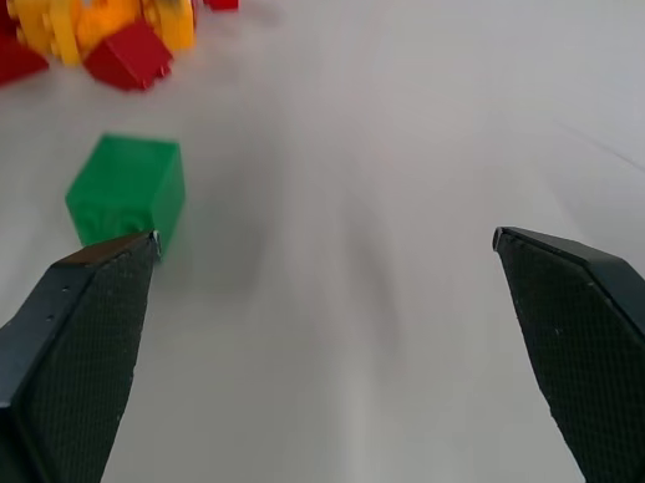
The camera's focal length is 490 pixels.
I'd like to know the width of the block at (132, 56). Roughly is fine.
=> 4 centimetres.
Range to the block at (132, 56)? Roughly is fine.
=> 25 centimetres.
